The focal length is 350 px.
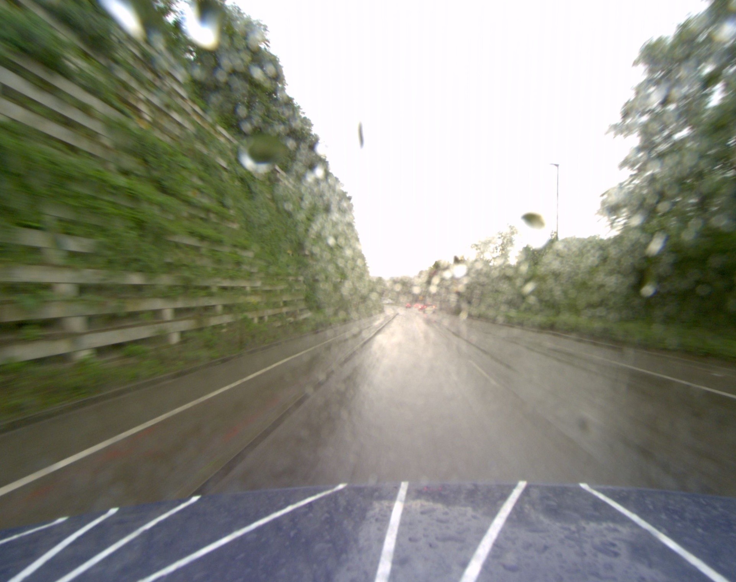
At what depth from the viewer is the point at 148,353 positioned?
8328 millimetres

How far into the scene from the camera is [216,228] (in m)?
13.3

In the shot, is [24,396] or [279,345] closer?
[24,396]

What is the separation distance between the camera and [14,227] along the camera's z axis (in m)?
6.05

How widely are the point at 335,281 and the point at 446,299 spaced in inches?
1483

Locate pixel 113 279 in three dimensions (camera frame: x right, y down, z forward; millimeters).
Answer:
(-5021, -203, 7644)

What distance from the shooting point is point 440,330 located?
782 inches

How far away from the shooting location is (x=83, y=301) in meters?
7.25

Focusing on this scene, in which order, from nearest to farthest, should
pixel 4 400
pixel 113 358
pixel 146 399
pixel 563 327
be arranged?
pixel 4 400, pixel 146 399, pixel 113 358, pixel 563 327

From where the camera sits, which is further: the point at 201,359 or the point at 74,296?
the point at 201,359

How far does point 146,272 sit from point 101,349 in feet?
7.21

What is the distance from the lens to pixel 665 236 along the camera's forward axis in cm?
700

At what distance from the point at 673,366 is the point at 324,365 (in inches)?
315

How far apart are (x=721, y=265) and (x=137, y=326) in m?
13.4

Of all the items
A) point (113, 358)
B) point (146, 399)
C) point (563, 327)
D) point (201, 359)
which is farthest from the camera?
point (563, 327)

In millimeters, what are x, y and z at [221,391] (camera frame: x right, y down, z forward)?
(-2598, 1818, 6544)

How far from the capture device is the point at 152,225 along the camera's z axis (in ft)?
29.1

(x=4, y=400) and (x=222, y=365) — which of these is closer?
(x=4, y=400)

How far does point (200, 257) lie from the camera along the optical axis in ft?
36.5

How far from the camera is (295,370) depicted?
842 cm

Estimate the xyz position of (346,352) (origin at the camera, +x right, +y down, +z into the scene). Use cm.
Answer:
(-60, 197, 1108)

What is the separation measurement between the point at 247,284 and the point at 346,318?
1335cm

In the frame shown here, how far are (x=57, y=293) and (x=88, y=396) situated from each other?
85.8 inches
